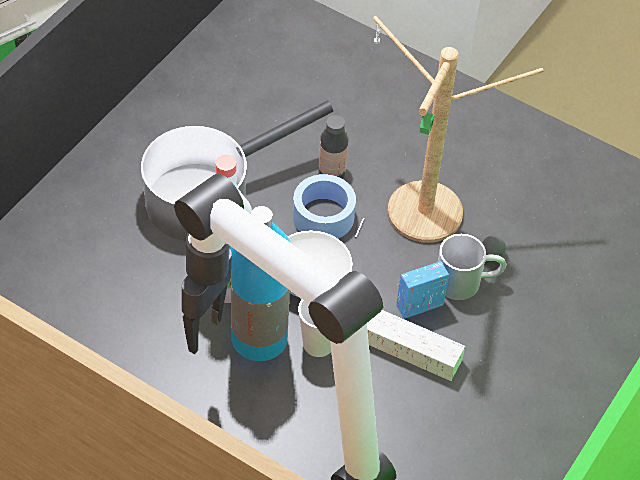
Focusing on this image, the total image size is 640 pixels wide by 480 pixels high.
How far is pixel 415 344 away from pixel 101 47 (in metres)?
0.721

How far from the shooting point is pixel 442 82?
226.7 cm

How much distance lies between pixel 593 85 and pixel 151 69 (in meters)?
1.441

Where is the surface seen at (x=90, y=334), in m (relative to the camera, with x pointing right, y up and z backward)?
(-0.357, -0.147, -2.366)

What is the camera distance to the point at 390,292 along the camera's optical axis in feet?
7.999

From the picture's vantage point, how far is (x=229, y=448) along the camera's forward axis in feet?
5.394

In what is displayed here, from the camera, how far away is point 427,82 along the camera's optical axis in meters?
2.719

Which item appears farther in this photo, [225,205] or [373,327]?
[373,327]

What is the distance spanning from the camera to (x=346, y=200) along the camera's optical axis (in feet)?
8.227

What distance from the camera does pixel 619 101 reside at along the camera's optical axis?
373.4cm

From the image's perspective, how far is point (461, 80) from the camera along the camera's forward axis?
2725mm

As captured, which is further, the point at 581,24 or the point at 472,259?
the point at 581,24

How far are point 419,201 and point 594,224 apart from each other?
0.298 meters

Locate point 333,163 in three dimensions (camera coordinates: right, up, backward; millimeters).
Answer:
(22, 127, -2531)

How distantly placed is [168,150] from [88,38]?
0.226m

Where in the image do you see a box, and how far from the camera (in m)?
(422,289), 2.361 m

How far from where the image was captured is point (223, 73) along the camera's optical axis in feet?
8.897

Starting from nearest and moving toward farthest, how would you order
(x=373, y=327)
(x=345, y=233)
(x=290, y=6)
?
(x=373, y=327) → (x=345, y=233) → (x=290, y=6)

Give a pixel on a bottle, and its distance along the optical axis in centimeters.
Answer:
(333, 148), 250.0 centimeters
